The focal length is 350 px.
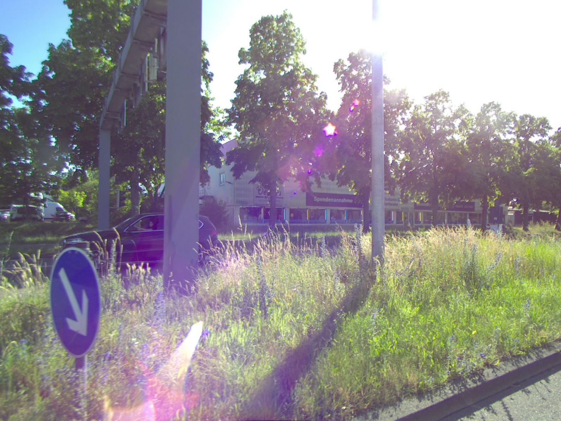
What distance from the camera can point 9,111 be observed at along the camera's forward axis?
19.9 meters

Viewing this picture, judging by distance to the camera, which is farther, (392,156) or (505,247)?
(392,156)

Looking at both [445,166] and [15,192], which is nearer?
[15,192]

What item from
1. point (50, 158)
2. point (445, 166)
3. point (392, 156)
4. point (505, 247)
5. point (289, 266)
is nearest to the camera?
point (289, 266)

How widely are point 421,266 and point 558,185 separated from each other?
50400 mm

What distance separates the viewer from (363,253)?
672 centimetres

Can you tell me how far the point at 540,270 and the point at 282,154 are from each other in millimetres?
21292

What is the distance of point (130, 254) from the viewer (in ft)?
34.1

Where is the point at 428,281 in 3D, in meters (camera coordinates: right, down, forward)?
(2.33, 1.08, 5.45)

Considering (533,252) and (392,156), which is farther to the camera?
(392,156)

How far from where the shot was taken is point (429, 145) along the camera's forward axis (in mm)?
35198

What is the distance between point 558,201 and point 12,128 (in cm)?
6607

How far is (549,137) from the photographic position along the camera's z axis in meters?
52.1

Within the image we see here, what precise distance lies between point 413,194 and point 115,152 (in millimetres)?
31248

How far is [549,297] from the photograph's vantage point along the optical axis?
5.15m

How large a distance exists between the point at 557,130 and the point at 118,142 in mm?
60297

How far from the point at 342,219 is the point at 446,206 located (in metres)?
20.7

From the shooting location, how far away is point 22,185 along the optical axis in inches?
937

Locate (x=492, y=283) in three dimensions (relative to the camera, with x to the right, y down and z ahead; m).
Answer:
(3.51, 1.17, 5.74)

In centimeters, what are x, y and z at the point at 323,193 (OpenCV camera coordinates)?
(501, -186, 4014)

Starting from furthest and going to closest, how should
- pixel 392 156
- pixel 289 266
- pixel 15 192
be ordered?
pixel 392 156, pixel 15 192, pixel 289 266

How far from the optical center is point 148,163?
23.6 m

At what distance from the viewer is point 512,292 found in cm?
517
